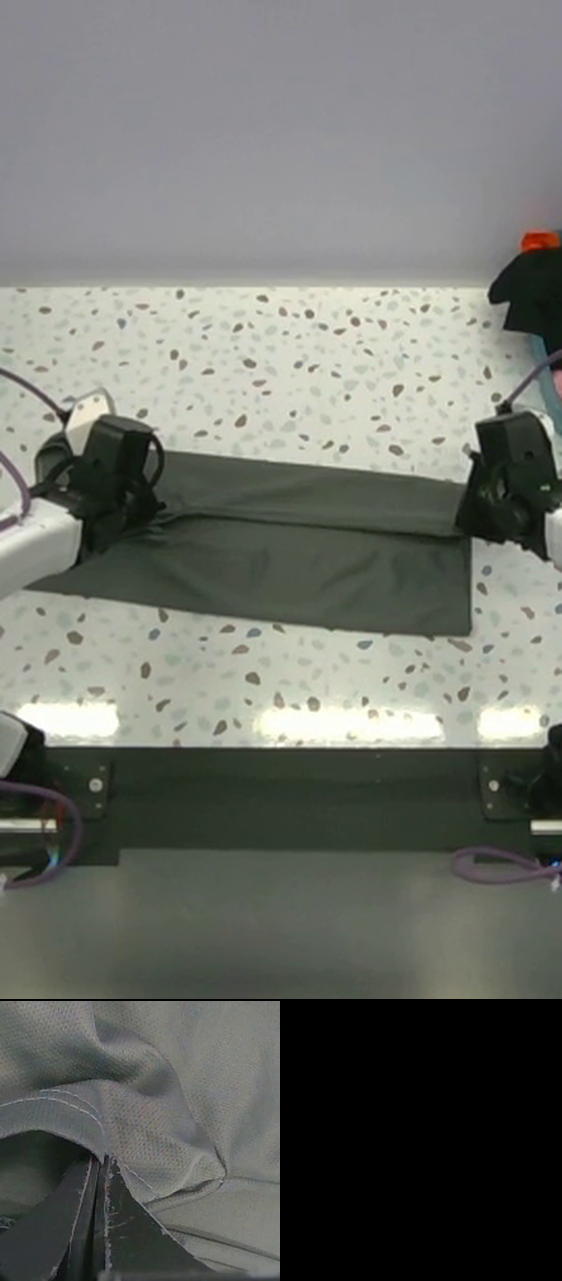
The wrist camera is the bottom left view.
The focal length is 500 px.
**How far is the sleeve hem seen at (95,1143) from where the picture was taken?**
15.7 centimetres.

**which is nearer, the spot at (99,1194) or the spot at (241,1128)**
The spot at (99,1194).

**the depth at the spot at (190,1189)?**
19.9 centimetres.

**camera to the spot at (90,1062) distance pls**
17.0 centimetres.

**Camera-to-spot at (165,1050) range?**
18.5 centimetres.

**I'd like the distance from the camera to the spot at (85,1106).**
16.3 centimetres.

